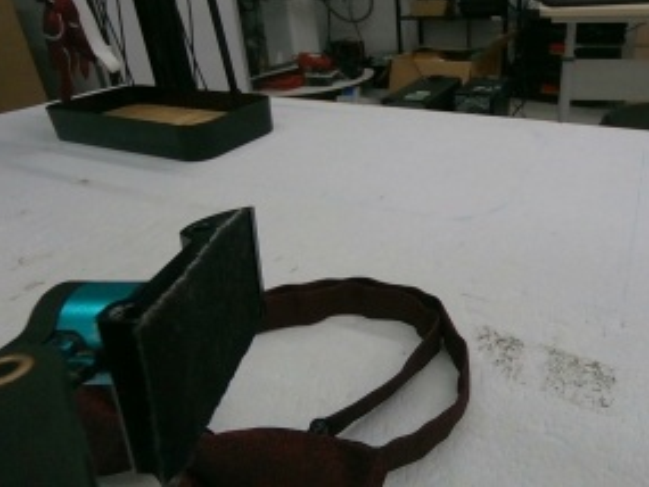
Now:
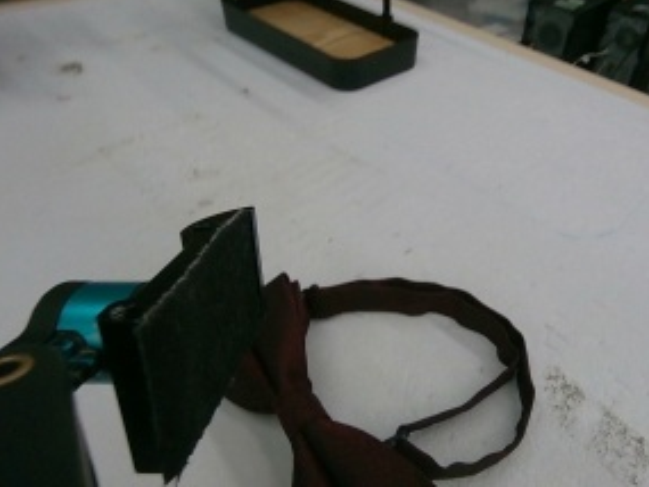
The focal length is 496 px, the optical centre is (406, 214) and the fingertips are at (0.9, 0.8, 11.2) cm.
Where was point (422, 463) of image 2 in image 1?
[351, 450]
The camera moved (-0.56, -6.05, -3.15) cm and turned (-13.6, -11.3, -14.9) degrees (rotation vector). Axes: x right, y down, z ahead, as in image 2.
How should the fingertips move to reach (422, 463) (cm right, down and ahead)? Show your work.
Match in image 1: (351, 450)
Lens distortion: small
Without the rotation = (351, 450) rotated by (13.6, 11.3, 14.9) degrees = (410, 309)
Disparity in y = 309 - 463 = -154 px
Pixels from centre = 309 - 214 = 95 px
Depth = (focal length × move down - pixels from centre × move ahead) / disparity = (496 × (-6.05) - 95 × (-3.15)) / (-154) = (-3000.8 - (-299.25)) / (-154) = -2701.55 / (-154) = 17.5 cm
Right of the camera = (x - centre x) × depth / focal length = (422 - 406) × 17.5 / 496 = 0.6 cm
Down from the camera = (y - centre y) × depth / focal length = (463 - 214) × 17.5 / 496 = 8.8 cm
Offset = (right, down, depth) - fingertips = (0.6, 8.8, 17.5) - (0.9, 0.8, 11.2) = (-0.3, 8.0, 6.3) cm
If I closed now, would that point be between the fingertips? no
